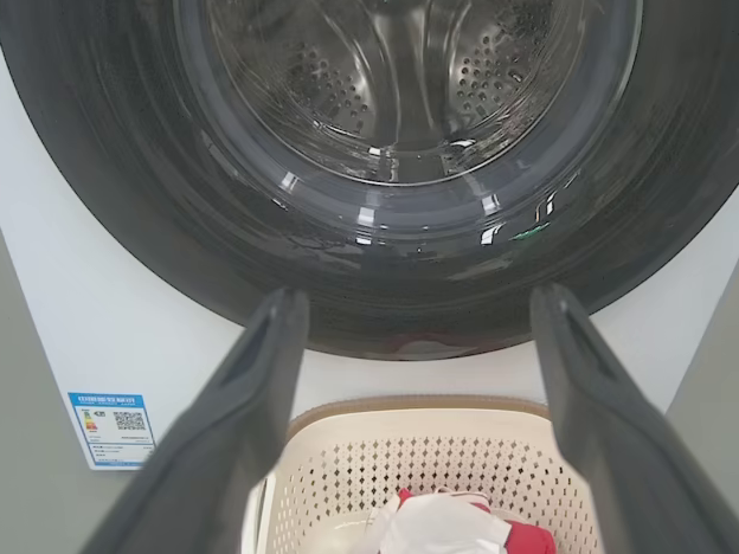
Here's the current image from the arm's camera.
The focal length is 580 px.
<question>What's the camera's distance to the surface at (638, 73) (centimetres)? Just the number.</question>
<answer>38.1</answer>
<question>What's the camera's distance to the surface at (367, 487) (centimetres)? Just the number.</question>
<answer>60.0</answer>
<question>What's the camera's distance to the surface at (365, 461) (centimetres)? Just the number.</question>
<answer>58.6</answer>
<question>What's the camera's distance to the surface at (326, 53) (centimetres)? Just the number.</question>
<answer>41.6</answer>
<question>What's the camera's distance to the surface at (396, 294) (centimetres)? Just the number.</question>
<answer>46.1</answer>
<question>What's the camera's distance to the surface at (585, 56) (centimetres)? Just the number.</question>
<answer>39.3</answer>
